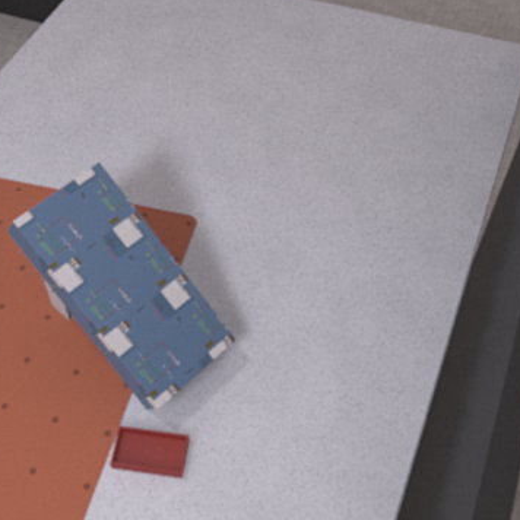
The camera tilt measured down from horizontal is 52 degrees.
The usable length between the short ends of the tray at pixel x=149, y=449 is 65 mm.
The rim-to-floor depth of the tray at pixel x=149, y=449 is 8 mm.
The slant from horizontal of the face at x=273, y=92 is 0 degrees.
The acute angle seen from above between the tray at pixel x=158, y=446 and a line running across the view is 6 degrees.
